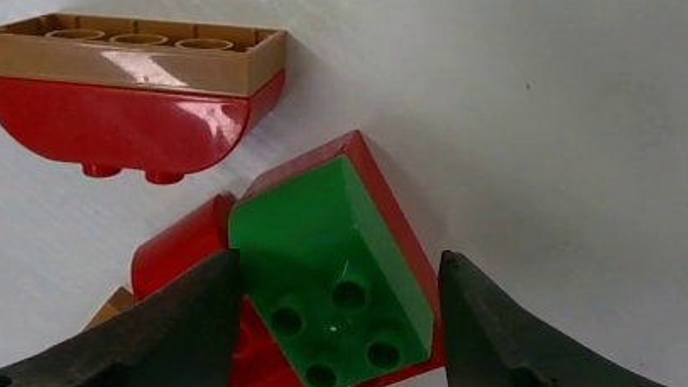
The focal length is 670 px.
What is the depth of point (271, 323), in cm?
14.5
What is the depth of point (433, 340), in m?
0.17
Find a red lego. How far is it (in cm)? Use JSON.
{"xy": [163, 134], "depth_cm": 14.5}
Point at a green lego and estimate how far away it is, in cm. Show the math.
Position in the image: (332, 286)
Opposite edges: (276, 184), (380, 376)
Apparent size = √((380 − 276)² + (376 − 184)²) = 218 px
True size ≈ 4.8 cm
Distance = focal length × true size ÷ apparent size = 670 × 4.8 ÷ 218 = 14.8 cm
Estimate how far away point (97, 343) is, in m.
0.09
